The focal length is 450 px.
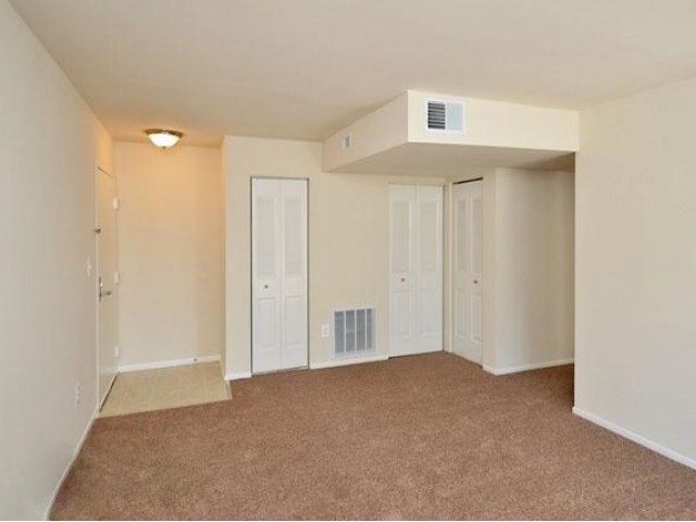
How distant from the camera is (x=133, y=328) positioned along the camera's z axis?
470 cm

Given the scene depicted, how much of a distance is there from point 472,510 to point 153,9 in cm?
272

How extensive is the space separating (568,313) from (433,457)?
2.76 metres

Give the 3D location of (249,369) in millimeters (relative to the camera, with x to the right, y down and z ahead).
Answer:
(-973, 1070, 4465)

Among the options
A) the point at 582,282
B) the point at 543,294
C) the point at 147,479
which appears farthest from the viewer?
the point at 543,294

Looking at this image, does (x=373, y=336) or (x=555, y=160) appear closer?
(x=555, y=160)

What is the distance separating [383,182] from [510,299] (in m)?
1.81

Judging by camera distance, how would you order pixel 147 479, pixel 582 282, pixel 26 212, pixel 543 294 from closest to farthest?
pixel 26 212 → pixel 147 479 → pixel 582 282 → pixel 543 294

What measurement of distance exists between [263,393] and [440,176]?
2978 millimetres

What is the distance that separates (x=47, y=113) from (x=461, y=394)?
3.55 meters

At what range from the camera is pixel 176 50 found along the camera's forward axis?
7.48ft

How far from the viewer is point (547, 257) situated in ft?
15.2

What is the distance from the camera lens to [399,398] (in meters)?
3.82

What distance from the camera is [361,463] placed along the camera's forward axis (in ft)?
8.95

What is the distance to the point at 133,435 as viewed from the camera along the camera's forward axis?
124 inches

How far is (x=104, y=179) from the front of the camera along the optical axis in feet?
12.8

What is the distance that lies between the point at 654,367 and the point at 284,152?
11.6 feet

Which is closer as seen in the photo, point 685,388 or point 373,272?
point 685,388

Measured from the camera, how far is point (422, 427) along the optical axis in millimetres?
3232

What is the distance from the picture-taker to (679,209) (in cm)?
274

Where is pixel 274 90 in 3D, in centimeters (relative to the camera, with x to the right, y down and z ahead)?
(-48, -110, 292)

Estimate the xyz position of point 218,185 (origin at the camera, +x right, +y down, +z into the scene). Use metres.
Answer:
(-1.43, -0.83, 4.96)

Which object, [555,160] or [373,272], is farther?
[373,272]
